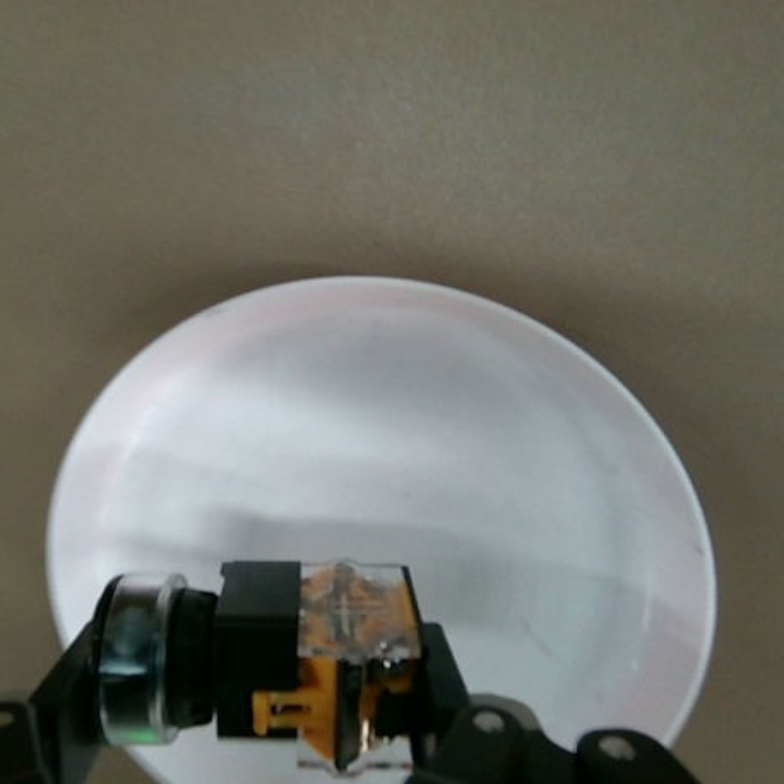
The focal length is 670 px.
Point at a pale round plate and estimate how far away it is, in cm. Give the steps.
Location: (363, 418)
Edge pixels: (80, 428), (711, 559)
Apparent size = √((711 - 80)² + (559 - 428)²) = 644 px
Real size ≈ 16.8 cm
Depth = focal length × real size / apparent size = 670 × 16.8 / 644 = 17.5 cm
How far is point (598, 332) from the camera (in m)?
0.174
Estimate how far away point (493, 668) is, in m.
0.203
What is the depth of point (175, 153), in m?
0.181
